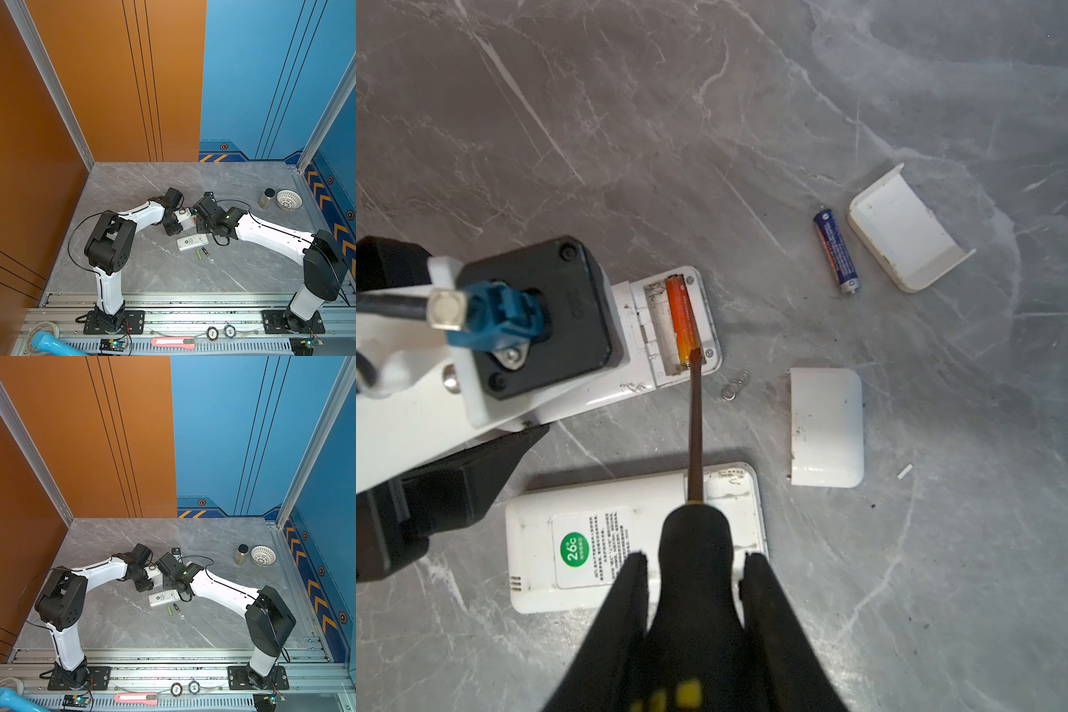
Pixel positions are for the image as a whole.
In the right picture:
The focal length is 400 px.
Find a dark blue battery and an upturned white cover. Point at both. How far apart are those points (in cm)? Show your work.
Dark blue battery: at (834, 250), depth ≈ 20.5 cm
Upturned white cover: at (909, 232), depth ≈ 20.8 cm
Difference across the image ≈ 4.1 cm
Depth difference = 20.8 - 20.5 = 0.3 cm
Total distance = √(difference across the image² + depth difference²) = √(4.1² + 0.3²) = 4.1 cm
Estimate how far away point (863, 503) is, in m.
0.196
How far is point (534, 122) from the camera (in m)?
0.251
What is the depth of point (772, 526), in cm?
20.0
